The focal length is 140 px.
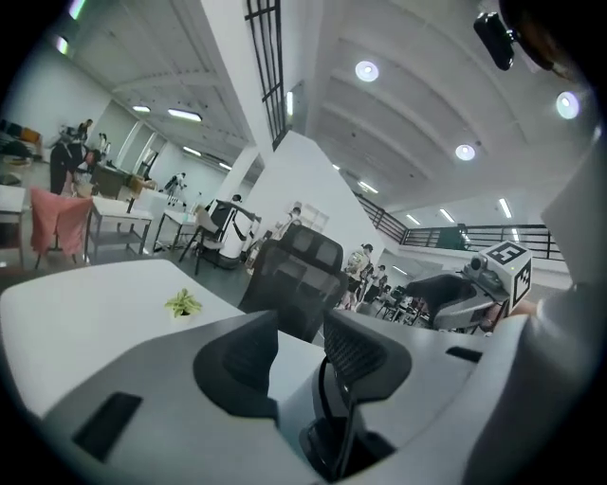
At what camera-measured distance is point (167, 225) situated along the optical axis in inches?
106.14

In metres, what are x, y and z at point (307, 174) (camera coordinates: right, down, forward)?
(0.188, -1.653, 3.625)

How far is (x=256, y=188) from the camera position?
359.6 centimetres

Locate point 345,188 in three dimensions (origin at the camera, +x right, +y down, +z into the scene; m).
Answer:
(1.223, -1.337, 3.702)

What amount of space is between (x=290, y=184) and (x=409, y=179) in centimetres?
514.0

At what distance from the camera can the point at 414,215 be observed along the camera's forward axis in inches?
219.22

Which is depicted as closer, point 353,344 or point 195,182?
point 353,344

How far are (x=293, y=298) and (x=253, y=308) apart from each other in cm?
21.6

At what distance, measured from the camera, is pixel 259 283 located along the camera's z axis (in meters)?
0.730

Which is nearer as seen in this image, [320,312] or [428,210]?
[320,312]

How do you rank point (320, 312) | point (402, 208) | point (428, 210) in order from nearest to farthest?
1. point (320, 312)
2. point (428, 210)
3. point (402, 208)

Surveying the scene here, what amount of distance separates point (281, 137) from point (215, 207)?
9.750ft

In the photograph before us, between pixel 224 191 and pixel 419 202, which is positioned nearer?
pixel 224 191

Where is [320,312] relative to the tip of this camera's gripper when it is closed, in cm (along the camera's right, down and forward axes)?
(9.6, 35.0, 60.6)

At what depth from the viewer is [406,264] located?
525.7 centimetres

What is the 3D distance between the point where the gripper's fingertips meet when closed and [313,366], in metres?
0.415

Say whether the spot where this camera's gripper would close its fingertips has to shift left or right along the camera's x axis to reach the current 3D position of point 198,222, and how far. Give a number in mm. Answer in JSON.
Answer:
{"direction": "left", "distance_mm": 1398}

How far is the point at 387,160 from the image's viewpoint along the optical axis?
4928 mm

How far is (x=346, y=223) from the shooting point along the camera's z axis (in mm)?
3697

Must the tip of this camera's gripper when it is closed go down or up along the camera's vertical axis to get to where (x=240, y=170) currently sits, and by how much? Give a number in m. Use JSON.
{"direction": "up", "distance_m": 1.467}

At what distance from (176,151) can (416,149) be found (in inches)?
362.33

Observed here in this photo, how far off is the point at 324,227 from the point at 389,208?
4469mm

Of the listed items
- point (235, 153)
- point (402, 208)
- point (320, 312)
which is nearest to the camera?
point (320, 312)

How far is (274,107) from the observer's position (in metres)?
2.605

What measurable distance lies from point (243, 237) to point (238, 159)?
68.01 inches

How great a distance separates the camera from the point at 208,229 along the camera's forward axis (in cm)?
190.0

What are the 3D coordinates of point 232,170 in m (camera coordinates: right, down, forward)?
(-1.430, -1.400, 2.722)
